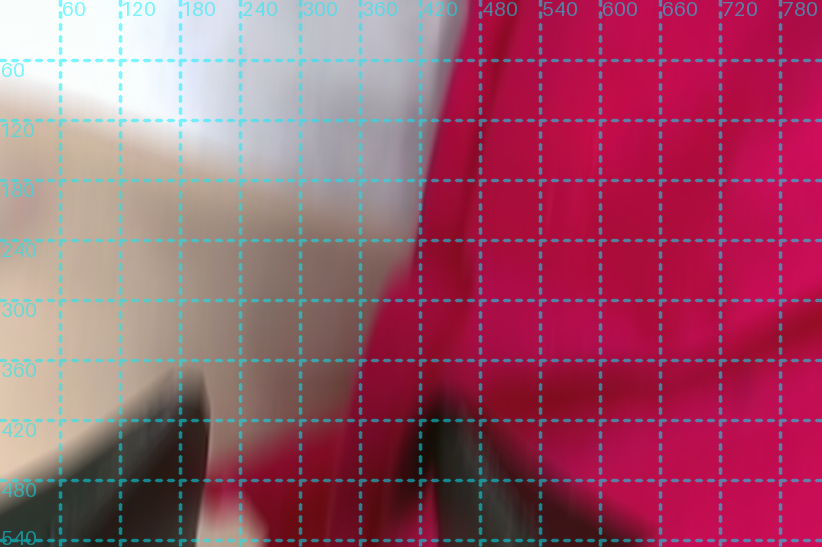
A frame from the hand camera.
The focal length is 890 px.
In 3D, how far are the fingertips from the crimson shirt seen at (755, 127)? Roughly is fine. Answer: Estimated at 9 cm.
